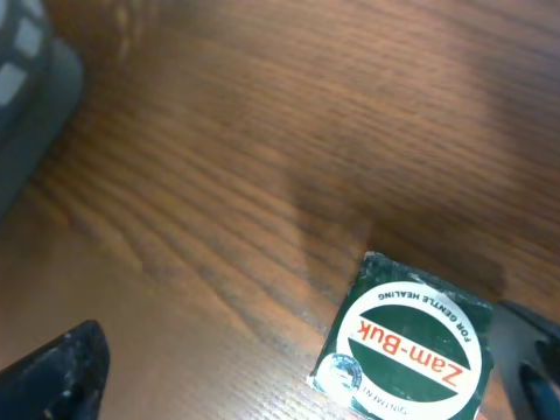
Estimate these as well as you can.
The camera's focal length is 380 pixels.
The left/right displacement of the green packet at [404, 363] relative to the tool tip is 2 inches to the right.
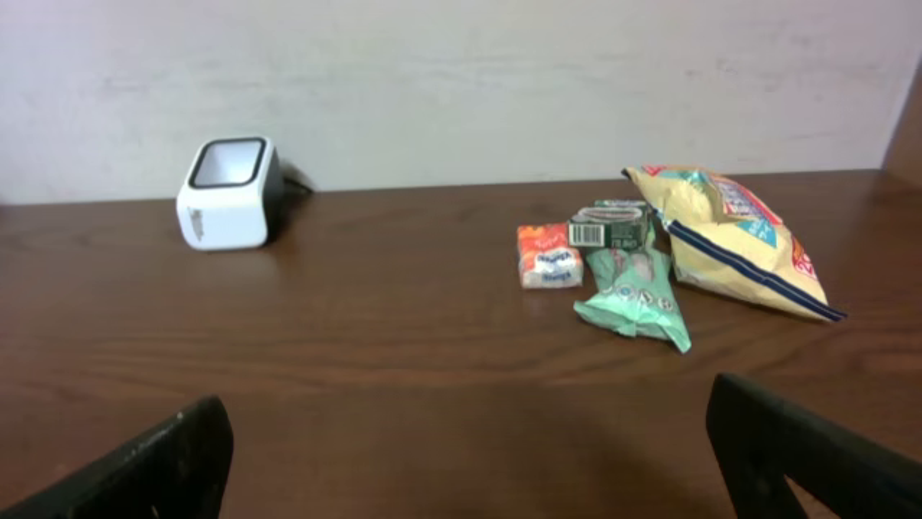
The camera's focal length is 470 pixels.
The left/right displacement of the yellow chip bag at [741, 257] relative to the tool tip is 8 inches to the right.
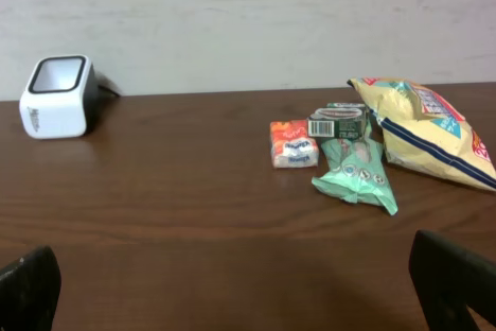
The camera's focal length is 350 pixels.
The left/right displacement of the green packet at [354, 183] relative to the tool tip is 5 inches to the right.
